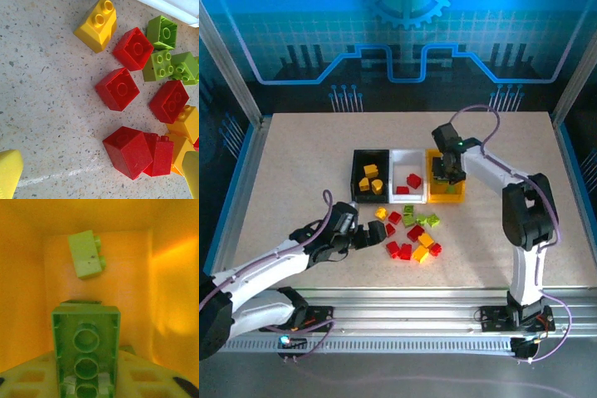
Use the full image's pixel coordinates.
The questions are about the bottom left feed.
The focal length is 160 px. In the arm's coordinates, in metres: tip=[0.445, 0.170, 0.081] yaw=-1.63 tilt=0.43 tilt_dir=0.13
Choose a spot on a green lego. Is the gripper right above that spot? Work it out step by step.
Green lego: pixel (85, 340)
Going straight down, the gripper lands at: (87, 360)
Error right in the picture ≈ 0.001 m
Error up in the picture ≈ 0.016 m
Picture right, in the arm's axes = (cos(yaw), sin(yaw)) = (cos(-1.63), sin(-1.63)) = (-0.059, -0.998)
Picture up, in the arm's axes = (-sin(yaw), cos(yaw)) = (0.998, -0.059)
Move = error right × picture right + error up × picture up = 0.001 × (-0.059, -0.998) + 0.016 × (0.998, -0.059) = (0.016, -0.002) m
Goal = tip + move = (0.445, 0.170) + (0.016, -0.002) = (0.461, 0.168) m
Length of the move = √(0.016² + (-0.002)²) = 0.016 m
Lined up (within 0.02 m)? 0.016 < 0.02, so yes
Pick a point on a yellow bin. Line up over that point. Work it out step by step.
Yellow bin: pixel (14, 282)
Going straight down, the gripper lands at: (87, 360)
Error right in the picture ≈ -0.045 m
Error up in the picture ≈ 0.045 m
Picture right, in the arm's axes = (cos(yaw), sin(yaw)) = (cos(-1.63), sin(-1.63)) = (-0.059, -0.998)
Picture up, in the arm's axes = (-sin(yaw), cos(yaw)) = (0.998, -0.059)
Move = error right × picture right + error up × picture up = -0.045 × (-0.059, -0.998) + 0.045 × (0.998, -0.059) = (0.048, 0.042) m
Goal = tip + move = (0.445, 0.170) + (0.048, 0.042) = (0.493, 0.212) m
Length of the move = √(0.048² + 0.042²) = 0.064 m
Lined up before the move (within 0.02 m)? 0.064 ≥ 0.02, so no
